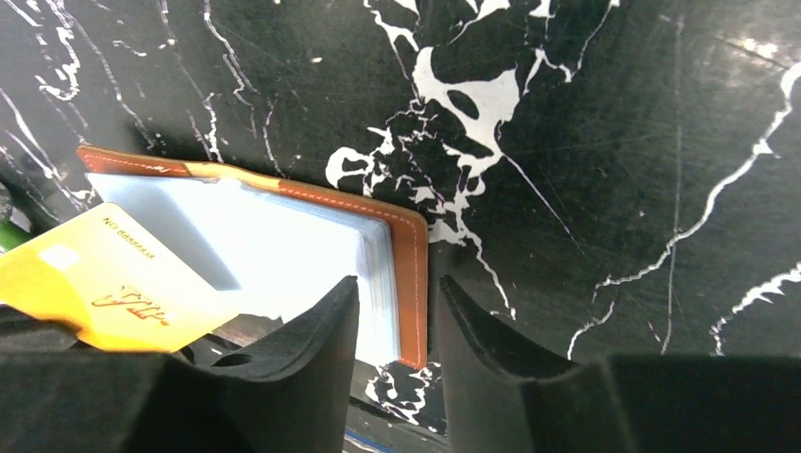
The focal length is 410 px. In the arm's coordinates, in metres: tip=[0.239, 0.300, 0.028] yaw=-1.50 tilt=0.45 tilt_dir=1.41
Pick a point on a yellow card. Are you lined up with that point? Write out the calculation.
Yellow card: at (113, 283)
Where the gripper would land: (403, 269)
Offset right in the picture ≈ -0.111 m
Offset up in the picture ≈ -0.015 m
Picture right, in the arm's axes = (cos(yaw), sin(yaw)) = (cos(-1.50), sin(-1.50)) = (0.071, -0.997)
Picture up, in the arm's axes = (-sin(yaw), cos(yaw)) = (0.997, 0.071)
Move = offset right × picture right + offset up × picture up = -0.111 × (0.071, -0.997) + (-0.015) × (0.997, 0.071) = (-0.023, 0.110) m
Goal = tip + move = (0.239, 0.300) + (-0.023, 0.110) = (0.216, 0.410) m
Length of the move = √((-0.023)² + 0.110²) = 0.112 m
Lined up (within 0.02 m)? 0.112 ≥ 0.02, so no
